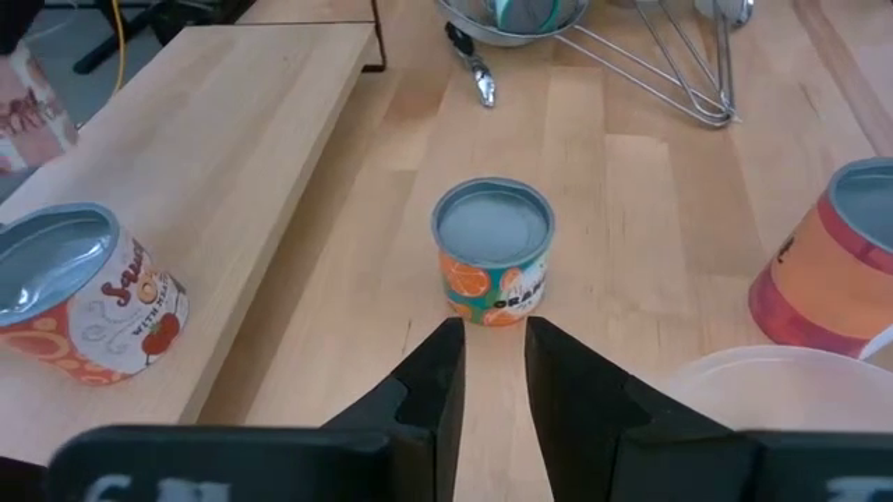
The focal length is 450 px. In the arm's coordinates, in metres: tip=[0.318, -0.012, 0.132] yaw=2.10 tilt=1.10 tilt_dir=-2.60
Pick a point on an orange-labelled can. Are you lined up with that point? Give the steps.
Orange-labelled can: pixel (819, 300)
Where the gripper would land if it went straight down: (485, 495)
Gap right in the image ≈ 0.161 m
Gap up in the image ≈ 0.067 m
Image right, in the arm's axes = (cos(yaw), sin(yaw)) = (cos(2.10), sin(2.10)) = (-0.505, 0.863)
Image up, in the arm's axes = (-sin(yaw), cos(yaw)) = (-0.863, -0.505)
Move = gap right * image right + gap up * image up = 0.161 * (-0.505, 0.863) + 0.067 * (-0.863, -0.505) = (-0.139, 0.105) m
Target = tip + move = (0.318, -0.012) + (-0.139, 0.105) = (0.179, 0.093) m
Distance to move = sqrt((-0.139)^2 + 0.105^2) = 0.174 m
Lined up (within 0.02 m)? 0.174 >= 0.02, so no
